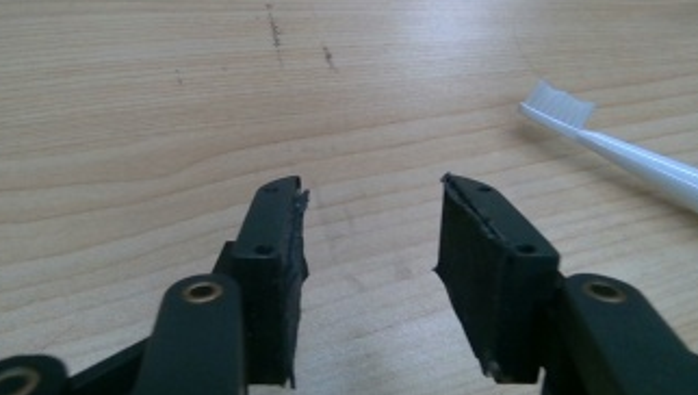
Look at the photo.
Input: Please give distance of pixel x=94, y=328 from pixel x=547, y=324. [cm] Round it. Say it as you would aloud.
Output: twelve centimetres
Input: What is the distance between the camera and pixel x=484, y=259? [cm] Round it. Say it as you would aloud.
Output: eight centimetres
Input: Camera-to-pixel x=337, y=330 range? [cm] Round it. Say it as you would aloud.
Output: fourteen centimetres
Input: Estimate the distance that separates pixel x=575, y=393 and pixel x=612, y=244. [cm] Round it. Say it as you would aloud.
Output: twelve centimetres
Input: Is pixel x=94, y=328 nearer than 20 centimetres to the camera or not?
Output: yes
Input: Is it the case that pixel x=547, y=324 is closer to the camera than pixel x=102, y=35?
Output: yes
